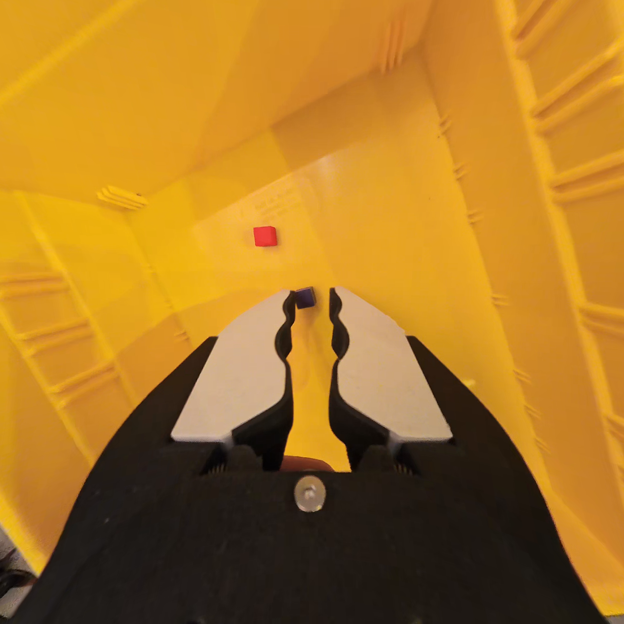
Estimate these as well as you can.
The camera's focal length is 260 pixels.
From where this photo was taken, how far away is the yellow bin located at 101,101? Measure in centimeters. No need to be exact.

Somewhere near 9 centimeters.

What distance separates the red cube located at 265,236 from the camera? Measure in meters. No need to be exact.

I'd estimate 0.14 meters.

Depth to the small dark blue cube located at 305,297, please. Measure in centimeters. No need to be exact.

Maybe 15 centimeters.

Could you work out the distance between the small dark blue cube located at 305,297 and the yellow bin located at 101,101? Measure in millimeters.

Around 112 millimeters.

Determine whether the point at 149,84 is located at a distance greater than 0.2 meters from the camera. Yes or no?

No.

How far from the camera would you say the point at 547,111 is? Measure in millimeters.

The depth is 80 millimeters.

